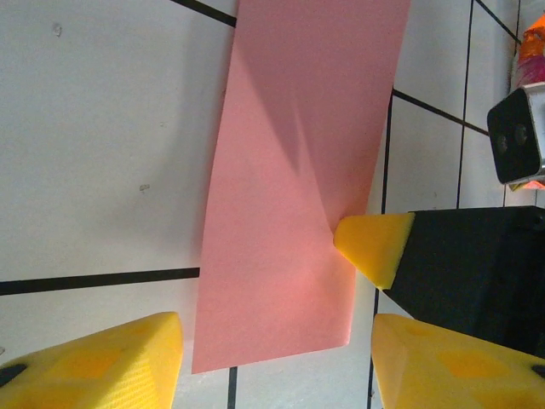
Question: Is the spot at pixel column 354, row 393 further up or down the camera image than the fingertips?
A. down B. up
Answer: A.

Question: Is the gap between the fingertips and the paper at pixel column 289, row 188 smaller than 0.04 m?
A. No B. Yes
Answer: A.

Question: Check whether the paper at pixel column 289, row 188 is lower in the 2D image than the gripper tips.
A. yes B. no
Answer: B.

